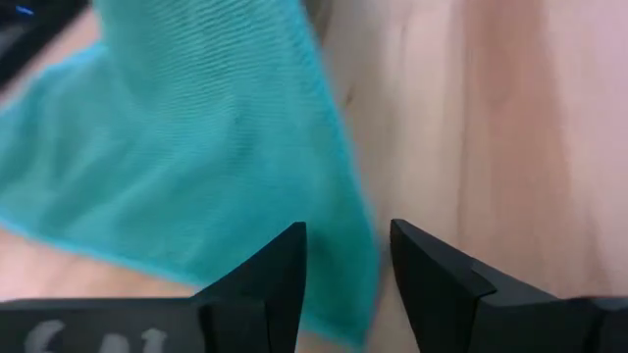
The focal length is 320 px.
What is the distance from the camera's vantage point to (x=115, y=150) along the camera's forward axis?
164 mm

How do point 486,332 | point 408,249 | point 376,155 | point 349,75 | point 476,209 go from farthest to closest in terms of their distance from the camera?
point 349,75 > point 376,155 > point 476,209 > point 408,249 > point 486,332

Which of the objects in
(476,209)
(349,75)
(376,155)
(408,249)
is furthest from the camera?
(349,75)

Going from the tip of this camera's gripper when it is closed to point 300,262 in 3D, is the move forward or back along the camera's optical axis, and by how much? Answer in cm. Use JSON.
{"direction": "back", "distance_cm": 2.2}

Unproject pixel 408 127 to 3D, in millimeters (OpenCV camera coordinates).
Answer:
(38, -22, 132)

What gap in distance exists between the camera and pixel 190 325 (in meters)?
0.035

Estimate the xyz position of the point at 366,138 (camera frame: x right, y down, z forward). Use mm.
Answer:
(21, -17, 134)

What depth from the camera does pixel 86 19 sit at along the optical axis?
0.272 m

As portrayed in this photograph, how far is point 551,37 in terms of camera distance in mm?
140

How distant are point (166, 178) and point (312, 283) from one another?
0.085 meters

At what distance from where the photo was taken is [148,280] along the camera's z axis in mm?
127

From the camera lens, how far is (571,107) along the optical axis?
12.0 cm

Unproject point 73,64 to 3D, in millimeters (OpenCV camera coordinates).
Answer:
(-152, -72, 196)

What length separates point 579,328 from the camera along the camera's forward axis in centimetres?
3.7

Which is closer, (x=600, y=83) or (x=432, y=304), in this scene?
(x=432, y=304)

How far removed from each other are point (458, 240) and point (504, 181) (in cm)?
2.8

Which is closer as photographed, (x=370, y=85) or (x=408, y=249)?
(x=408, y=249)

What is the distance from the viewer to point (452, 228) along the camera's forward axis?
0.349 feet

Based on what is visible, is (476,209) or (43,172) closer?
(476,209)

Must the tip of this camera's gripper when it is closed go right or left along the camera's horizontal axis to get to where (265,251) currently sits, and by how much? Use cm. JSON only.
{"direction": "left", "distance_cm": 2.3}

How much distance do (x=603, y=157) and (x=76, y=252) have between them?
21.3cm

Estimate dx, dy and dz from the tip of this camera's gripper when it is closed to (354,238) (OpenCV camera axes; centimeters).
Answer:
(0.3, 0.2, 0.4)

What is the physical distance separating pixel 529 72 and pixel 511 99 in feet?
0.058

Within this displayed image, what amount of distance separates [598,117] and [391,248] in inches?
3.59

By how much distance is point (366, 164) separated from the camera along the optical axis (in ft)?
0.419

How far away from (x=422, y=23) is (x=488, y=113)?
0.219 ft

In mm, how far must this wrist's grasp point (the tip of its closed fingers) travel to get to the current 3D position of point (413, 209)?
26
